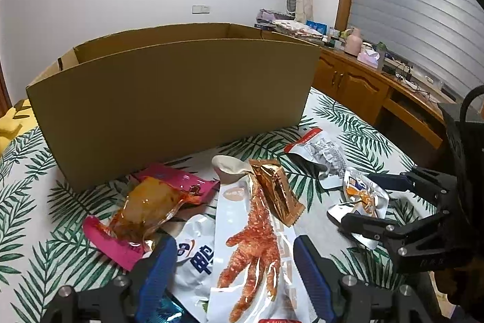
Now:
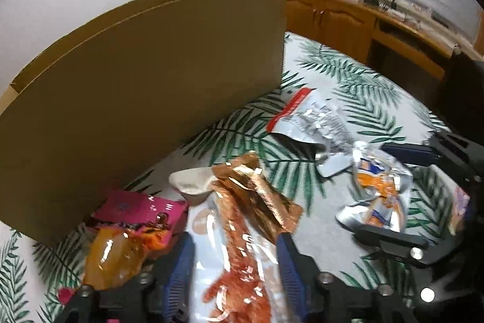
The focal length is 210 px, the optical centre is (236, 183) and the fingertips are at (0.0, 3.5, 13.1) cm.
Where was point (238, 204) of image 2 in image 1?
[262, 187]
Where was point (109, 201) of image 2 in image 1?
[148, 170]
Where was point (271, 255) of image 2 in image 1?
[280, 229]
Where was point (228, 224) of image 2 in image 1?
[253, 198]
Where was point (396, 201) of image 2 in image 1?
[374, 210]
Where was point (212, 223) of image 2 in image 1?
[240, 196]
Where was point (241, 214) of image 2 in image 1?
[263, 195]
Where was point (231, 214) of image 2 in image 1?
[257, 192]
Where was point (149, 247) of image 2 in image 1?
[184, 200]
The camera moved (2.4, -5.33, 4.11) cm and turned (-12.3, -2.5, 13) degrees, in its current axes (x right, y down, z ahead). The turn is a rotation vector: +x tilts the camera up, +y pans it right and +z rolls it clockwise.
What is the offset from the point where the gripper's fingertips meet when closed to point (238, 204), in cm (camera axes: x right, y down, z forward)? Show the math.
Match in image 1: (262, 187)
Lens distortion: small
With the camera's turn undone = (262, 187) rotated by (12.3, 2.5, -13) degrees = (267, 134)
Shift in y = 134 - 204 = -70 px
Pixels from centre = 134 - 183 = -49 px
Depth = (focal length · move down - pixels from centre · move ahead) / shift = (210 · (-5.33) - (-49) · 4.11) / (-70) = (-1119.3 - (-201.39)) / (-70) = -917.91 / (-70) = 13.1 cm
Right of the camera = (x - centre x) · depth / focal length = (238 - 236) · 13.1 / 210 = 0.1 cm
Down from the camera = (y - centre y) · depth / focal length = (204 - 183) · 13.1 / 210 = 1.3 cm
Offset = (right, down, depth) - fingertips = (0.1, 1.3, 13.1) - (0.0, 3.5, 13.1) = (0.1, -2.2, 0.0) cm
Between the fingers? no
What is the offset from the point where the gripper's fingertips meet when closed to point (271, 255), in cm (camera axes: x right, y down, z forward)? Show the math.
Match in image 1: (280, 229)
Lens distortion: small
With the camera's turn undone = (280, 229) rotated by (12.3, 2.5, -13) degrees = (293, 172)
Shift in y = 172 - 255 = -83 px
Pixels from centre = 172 - 183 = -11 px
Depth = (focal length · move down - pixels from centre · move ahead) / shift = (210 · (-5.33) - (-11) · 4.11) / (-83) = (-1119.3 - (-45.21)) / (-83) = -1074.09 / (-83) = 12.9 cm
Right of the camera ≈ 2.3 cm
Down from the camera ≈ 4.7 cm
Offset = (right, down, depth) - fingertips = (2.3, 4.7, 12.9) - (0.0, 3.5, 13.1) = (2.3, 1.2, -0.2) cm
Between the fingers? maybe
